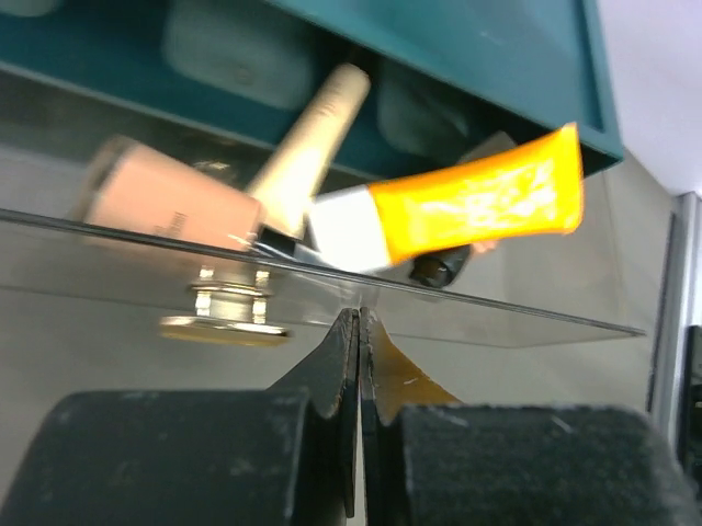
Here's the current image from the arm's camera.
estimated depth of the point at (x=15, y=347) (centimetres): 20.0
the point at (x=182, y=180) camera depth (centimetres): 13.7
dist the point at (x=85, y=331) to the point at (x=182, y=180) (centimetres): 12.8
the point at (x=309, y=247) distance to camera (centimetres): 17.0
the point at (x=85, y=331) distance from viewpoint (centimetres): 21.5
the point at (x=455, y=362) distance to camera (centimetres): 32.2
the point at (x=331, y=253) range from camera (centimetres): 17.1
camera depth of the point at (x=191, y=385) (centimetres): 23.2
